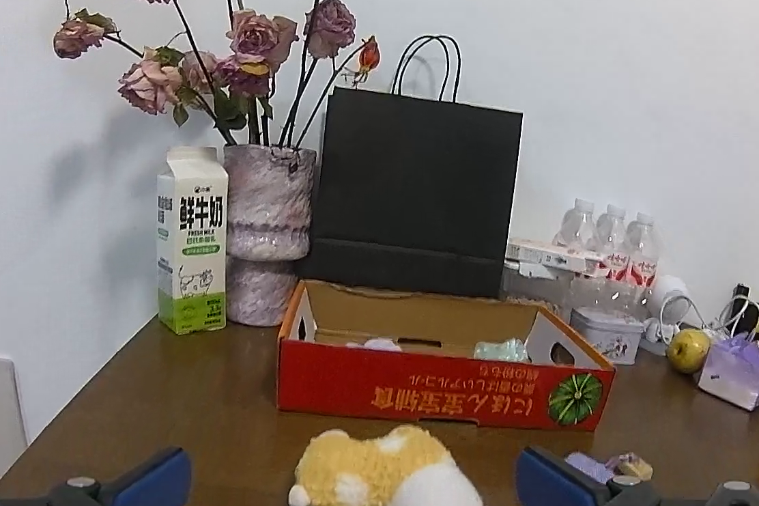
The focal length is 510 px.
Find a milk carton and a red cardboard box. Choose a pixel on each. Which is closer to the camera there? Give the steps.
Milk carton: pixel (191, 259), depth ~ 60.0 cm
Red cardboard box: pixel (443, 397), depth ~ 45.7 cm
Depths: 45.7 < 60.0
Answer: red cardboard box
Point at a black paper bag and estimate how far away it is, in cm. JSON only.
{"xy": [415, 199], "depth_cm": 63.5}
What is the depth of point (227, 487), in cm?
34.6
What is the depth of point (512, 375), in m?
0.45
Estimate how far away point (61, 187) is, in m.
0.72
